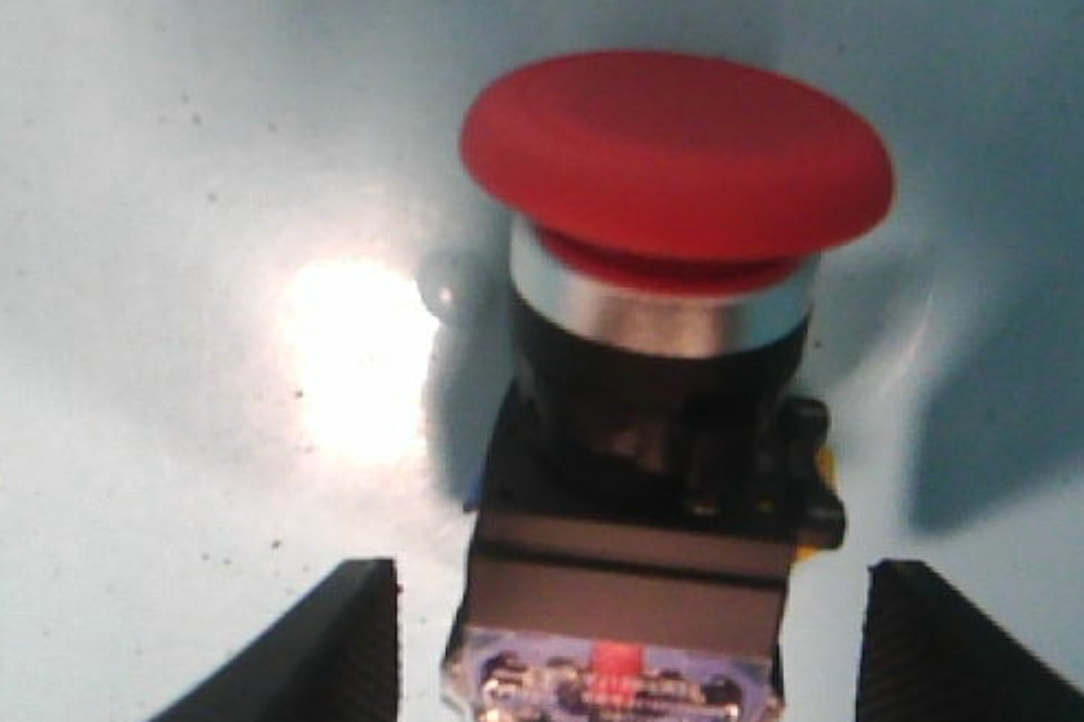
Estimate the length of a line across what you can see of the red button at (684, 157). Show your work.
True span ≈ 3.9 cm
Opposite edges: (461, 144), (890, 170)
Span in pixels = sqrt((890 - 461)^2 + (170 - 144)^2) = 430 px
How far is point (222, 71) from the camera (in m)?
0.120
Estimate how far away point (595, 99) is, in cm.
9.5
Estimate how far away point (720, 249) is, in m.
0.088
